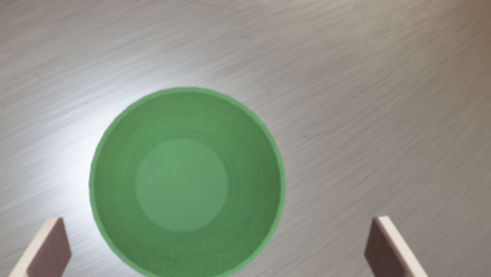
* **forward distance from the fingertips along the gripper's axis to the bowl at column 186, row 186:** 107 mm
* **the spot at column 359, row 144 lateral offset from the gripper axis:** 109 mm right
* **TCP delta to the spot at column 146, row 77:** 46 mm left, 23 mm up, 137 mm forward
